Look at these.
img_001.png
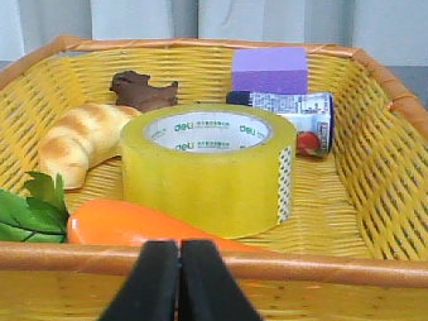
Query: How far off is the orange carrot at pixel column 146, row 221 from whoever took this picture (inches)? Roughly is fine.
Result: 12
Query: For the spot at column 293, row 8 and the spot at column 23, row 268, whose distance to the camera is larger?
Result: spot at column 293, row 8
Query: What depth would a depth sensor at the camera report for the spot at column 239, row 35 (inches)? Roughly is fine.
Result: 28
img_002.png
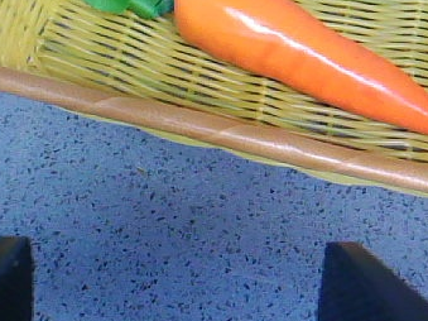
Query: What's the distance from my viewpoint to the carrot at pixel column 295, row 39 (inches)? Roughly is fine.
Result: 11
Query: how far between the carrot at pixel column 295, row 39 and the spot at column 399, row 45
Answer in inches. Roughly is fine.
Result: 3
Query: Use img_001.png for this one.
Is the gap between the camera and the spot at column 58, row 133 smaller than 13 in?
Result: Nope.
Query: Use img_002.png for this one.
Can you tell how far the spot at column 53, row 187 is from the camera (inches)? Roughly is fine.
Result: 11
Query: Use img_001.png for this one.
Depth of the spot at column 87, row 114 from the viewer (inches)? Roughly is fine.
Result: 17
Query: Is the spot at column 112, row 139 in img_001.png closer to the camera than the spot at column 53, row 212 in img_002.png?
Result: Nope.
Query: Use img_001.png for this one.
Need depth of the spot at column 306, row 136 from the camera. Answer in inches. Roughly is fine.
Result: 18
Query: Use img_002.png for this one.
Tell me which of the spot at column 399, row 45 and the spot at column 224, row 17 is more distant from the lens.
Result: spot at column 399, row 45
